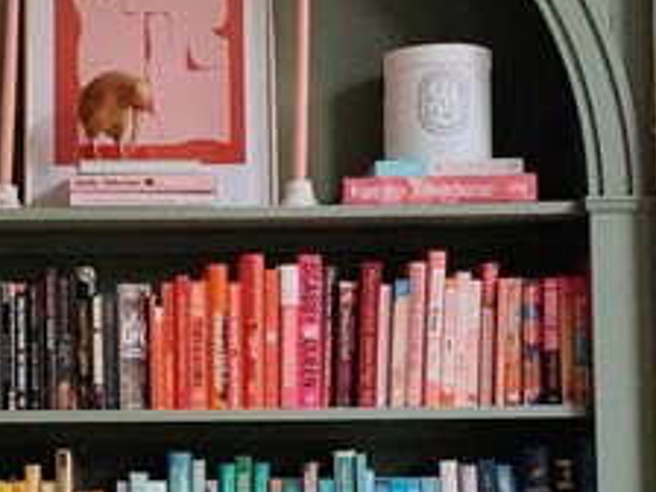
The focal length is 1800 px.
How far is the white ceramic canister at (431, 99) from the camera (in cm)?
276.8
